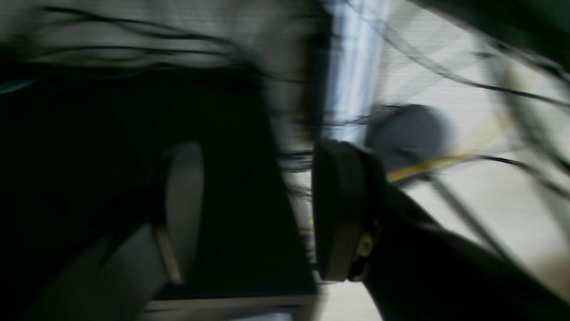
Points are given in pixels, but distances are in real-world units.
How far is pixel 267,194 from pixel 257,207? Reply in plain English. They're about 2 cm apart.
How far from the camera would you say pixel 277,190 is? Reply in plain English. Roughly 33 cm from the viewpoint.
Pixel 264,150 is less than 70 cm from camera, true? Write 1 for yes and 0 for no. 1
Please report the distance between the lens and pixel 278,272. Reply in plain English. It's 26 cm away.
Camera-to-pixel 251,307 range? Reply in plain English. It's 25 cm away.
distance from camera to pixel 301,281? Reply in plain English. Its depth is about 26 cm.
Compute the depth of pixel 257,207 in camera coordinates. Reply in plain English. Maybe 31 cm.
